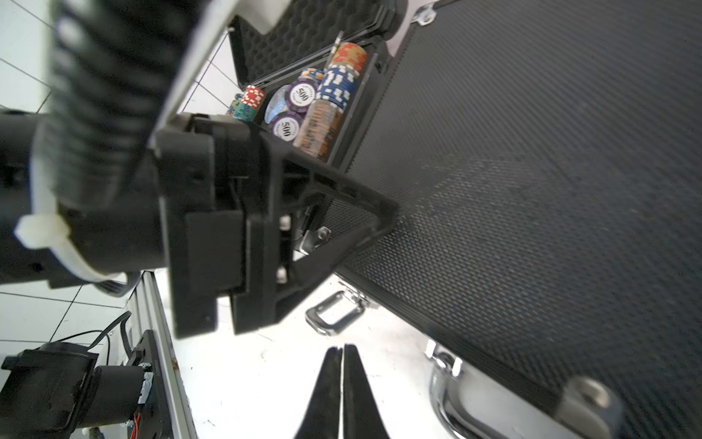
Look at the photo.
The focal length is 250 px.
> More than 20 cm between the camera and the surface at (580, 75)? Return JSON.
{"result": false}
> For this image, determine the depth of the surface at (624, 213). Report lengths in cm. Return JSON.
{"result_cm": 8.8}
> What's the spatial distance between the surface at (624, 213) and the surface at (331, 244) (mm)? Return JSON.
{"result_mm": 113}
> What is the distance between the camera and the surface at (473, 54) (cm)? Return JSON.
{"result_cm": 15.2}
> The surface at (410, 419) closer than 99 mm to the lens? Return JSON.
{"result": false}
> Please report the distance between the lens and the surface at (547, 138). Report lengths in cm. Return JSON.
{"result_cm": 11.1}
